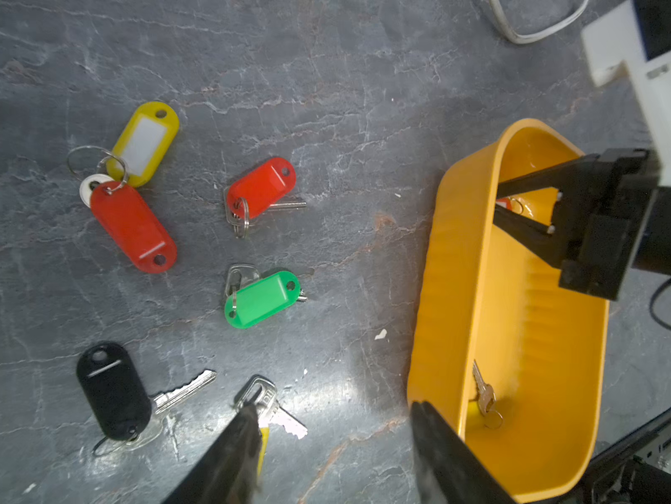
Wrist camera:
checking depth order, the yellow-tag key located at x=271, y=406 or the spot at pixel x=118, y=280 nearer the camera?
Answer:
The spot at pixel x=118, y=280
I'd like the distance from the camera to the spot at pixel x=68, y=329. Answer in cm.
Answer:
Roughly 13.9cm
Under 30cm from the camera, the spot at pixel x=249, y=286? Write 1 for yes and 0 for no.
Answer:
1
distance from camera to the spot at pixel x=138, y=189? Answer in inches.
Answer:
Roughly 6.0in
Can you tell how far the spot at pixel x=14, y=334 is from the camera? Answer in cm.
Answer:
Roughly 13.1cm
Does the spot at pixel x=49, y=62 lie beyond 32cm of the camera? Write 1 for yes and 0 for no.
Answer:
0
